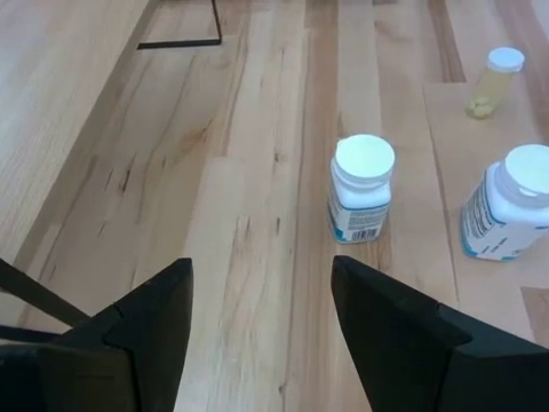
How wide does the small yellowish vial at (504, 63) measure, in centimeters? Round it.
roughly 3 cm
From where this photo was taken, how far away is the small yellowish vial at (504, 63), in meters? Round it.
roughly 0.31 m
